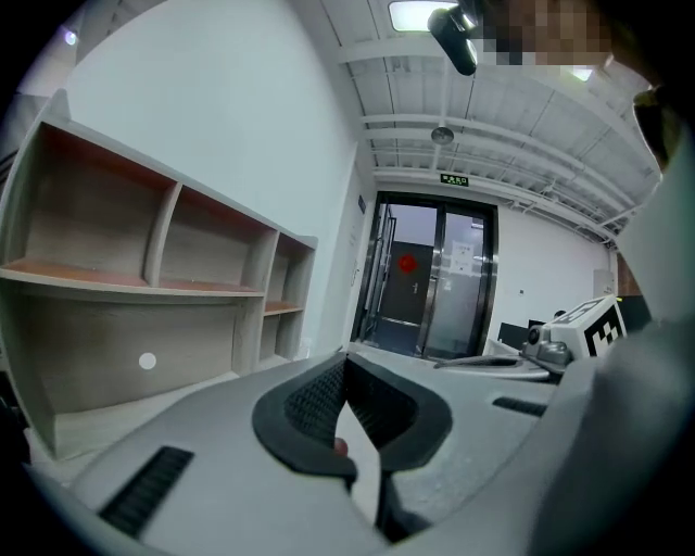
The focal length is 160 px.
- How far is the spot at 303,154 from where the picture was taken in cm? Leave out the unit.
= 69
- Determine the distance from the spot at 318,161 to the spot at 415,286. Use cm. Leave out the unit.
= 213
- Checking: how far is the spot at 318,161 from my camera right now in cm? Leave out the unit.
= 82
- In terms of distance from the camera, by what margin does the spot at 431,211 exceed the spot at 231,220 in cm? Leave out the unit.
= 188
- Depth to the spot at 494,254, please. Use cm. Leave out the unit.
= 185
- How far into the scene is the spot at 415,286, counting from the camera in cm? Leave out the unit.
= 236
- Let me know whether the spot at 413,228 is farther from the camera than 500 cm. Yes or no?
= no
